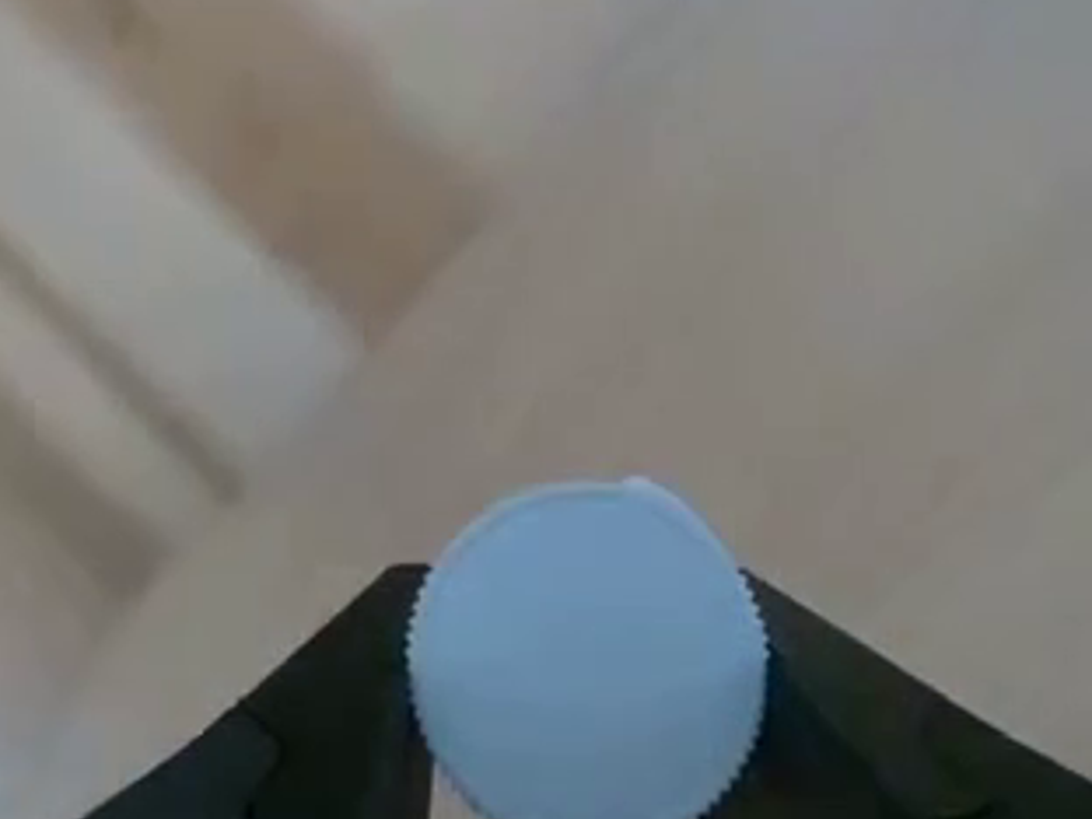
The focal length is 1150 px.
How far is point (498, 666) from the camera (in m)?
0.08
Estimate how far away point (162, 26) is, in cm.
21.8
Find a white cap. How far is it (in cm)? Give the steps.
Position in the image: (586, 656)
Edge pixels: (411, 665), (764, 665)
Apparent span = 764 - 411 = 353 px
Actual span: about 2.6 cm
Depth = focal length * actual span / apparent span = 1150 * 2.6 / 353 = 8.5 cm
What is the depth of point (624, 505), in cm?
8.4
